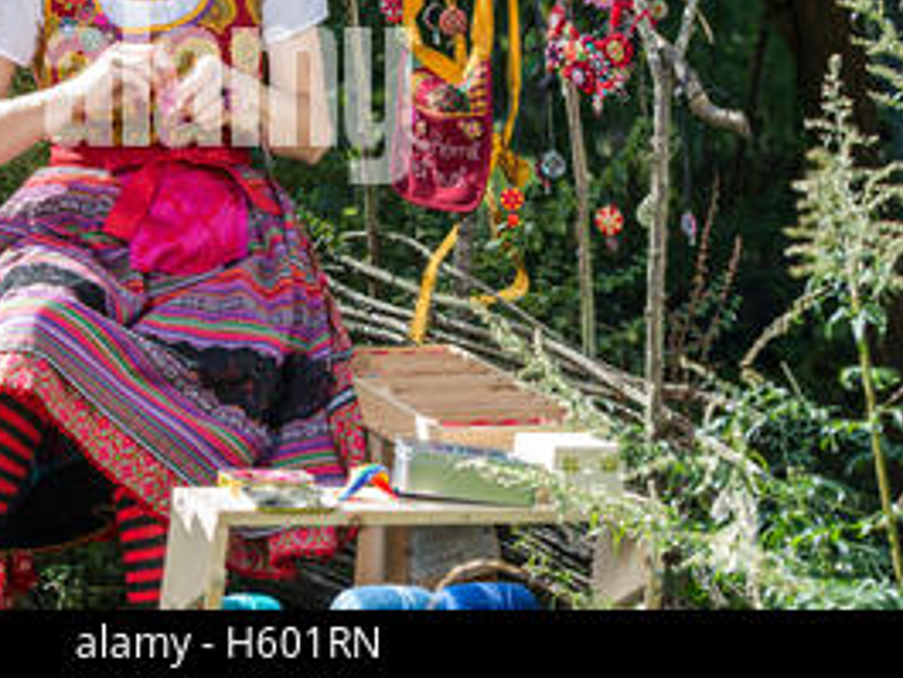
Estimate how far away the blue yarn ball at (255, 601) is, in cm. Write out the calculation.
Opposite edges: (221, 601), (281, 603)
Physical size ≈ 6.6 cm
Size in the image = sqrt((281 - 221)^2 + (603 - 601)^2) = 60 px
Focal length ≈ 3820 px
Distance from the camera = focal length * physical size / size in the image = 3820 * 6.6 / 60 = 420.2 cm
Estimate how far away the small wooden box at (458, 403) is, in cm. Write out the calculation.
Opposite edges: (358, 395), (563, 407)
Physical size ≈ 29.5 cm
Size in the image = sqrt((563 - 358)^2 + (407 - 395)^2) = 205 px
Distance from the camera = focal length * physical size / size in the image = 3820 * 29.5 / 205 = 549.7 cm
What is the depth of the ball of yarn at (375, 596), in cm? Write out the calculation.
Opposite edges: (334, 597), (433, 596)
Physical size ≈ 10.9 cm
Size in the image = sqrt((433 - 334)^2 + (597 - 596)^2) = 99 px
Distance from the camera = focal length * physical size / size in the image = 3820 * 10.9 / 99 = 420.6 cm
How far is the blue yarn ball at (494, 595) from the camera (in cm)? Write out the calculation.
Opposite edges: (435, 597), (537, 597)
Physical size ≈ 11.3 cm
Size in the image = 537 - 435 = 102 px
Distance from the camera = focal length * physical size / size in the image = 3820 * 11.3 / 102 = 423.2 cm
